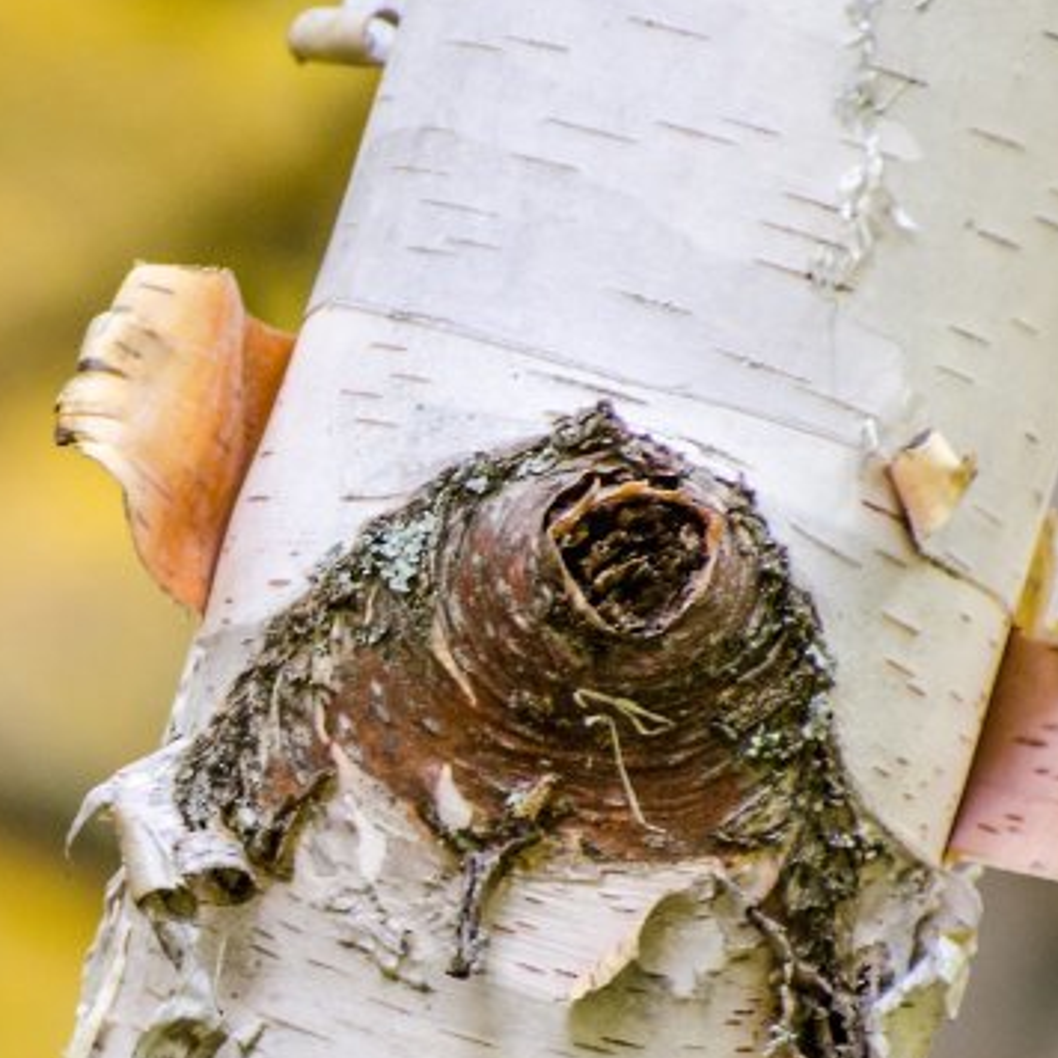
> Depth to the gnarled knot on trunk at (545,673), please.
approx. 35.1 cm
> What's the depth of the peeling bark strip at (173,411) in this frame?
approx. 39.1 cm
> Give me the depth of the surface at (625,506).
approx. 34.9 cm
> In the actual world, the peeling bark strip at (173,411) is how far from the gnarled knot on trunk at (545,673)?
approx. 6.2 cm
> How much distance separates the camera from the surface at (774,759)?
approx. 35.6 cm
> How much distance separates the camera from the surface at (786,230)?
approx. 35.8 cm
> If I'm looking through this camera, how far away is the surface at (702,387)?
approx. 35.8 cm
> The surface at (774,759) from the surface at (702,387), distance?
approx. 3.8 cm
